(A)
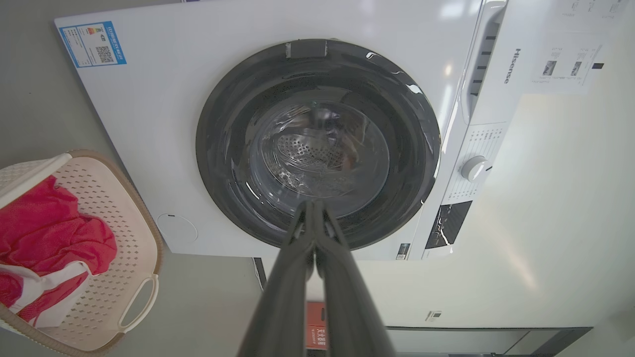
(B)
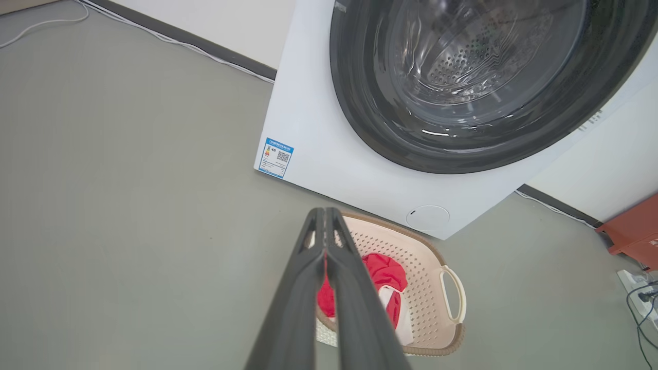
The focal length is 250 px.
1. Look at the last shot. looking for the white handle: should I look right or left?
right
